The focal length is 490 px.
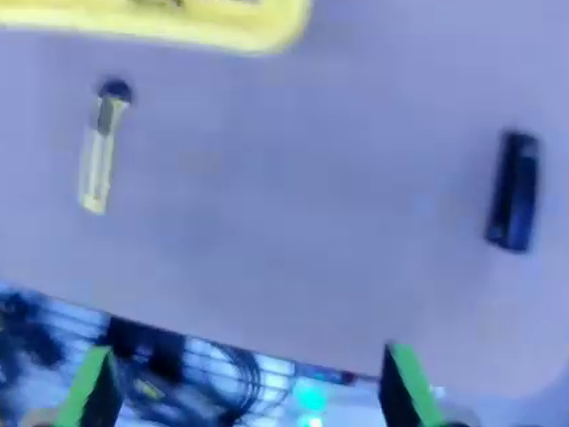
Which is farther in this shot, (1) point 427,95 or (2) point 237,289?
(2) point 237,289

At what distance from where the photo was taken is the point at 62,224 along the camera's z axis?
1.670 feet

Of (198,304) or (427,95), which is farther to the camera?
(198,304)

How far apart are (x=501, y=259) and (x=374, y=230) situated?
147 mm

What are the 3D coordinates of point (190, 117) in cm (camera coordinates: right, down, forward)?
(-9.2, -9.5, 46.7)

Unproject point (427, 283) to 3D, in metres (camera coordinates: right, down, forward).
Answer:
(0.154, 0.074, 0.502)

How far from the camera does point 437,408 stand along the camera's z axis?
10.8 centimetres

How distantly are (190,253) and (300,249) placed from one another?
117 millimetres

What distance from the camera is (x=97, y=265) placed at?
521 mm

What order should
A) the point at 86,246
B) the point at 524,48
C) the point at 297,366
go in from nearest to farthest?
the point at 524,48 < the point at 86,246 < the point at 297,366

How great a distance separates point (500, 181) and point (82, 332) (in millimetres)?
645

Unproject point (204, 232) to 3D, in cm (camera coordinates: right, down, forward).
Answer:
(-8.3, 2.0, 50.1)

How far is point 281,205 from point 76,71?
256 millimetres

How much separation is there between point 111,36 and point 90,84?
0.182 feet

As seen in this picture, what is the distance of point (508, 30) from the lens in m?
0.421

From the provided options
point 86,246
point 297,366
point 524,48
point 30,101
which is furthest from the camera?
point 297,366

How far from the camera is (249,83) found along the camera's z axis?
45.4 cm

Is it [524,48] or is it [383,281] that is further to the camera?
[383,281]

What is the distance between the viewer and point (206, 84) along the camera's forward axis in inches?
17.99

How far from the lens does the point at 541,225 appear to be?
47.6 centimetres

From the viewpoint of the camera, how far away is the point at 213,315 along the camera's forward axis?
528 mm

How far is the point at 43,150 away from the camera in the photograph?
486 millimetres

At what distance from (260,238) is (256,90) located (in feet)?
0.495
